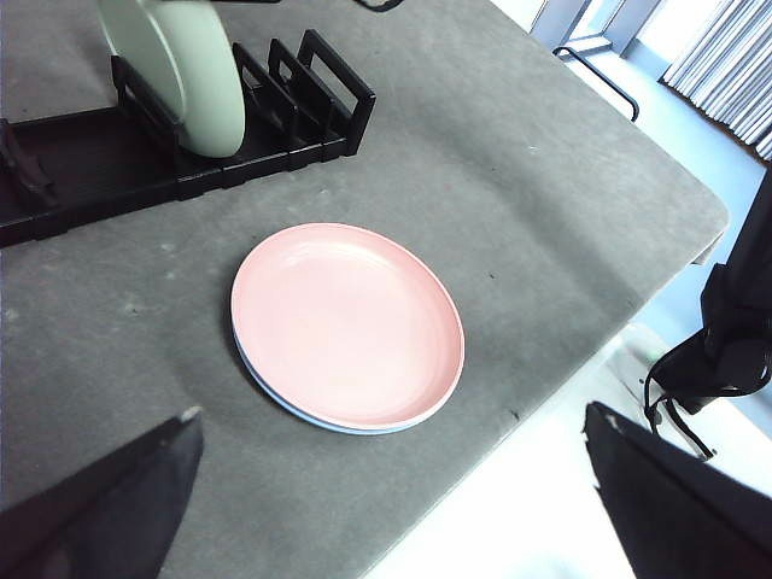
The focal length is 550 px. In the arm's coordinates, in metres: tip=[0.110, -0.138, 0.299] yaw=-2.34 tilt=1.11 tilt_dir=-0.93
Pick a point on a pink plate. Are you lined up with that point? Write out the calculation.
Pink plate: at (346, 325)
Where the gripper would land if lowered vertically: below the image
Gap right in the image ≈ 0.040 m
Gap up in the image ≈ 0.238 m
Image right, in the arm's axes = (cos(yaw), sin(yaw)) = (cos(-2.34), sin(-2.34)) = (-0.696, -0.718)
Image up, in the arm's axes = (-sin(yaw), cos(yaw)) = (0.718, -0.696)
Move = gap right × image right + gap up × image up = 0.040 × (-0.696, -0.718) + 0.238 × (0.718, -0.696) = (0.143, -0.194) m
Goal = tip + move = (0.110, -0.138) + (0.143, -0.194) = (0.253, -0.332) m
Length of the move = √(0.143² + (-0.194)²) = 0.241 m
Lined up (within 0.02 m)? 0.241 ≥ 0.02, so no
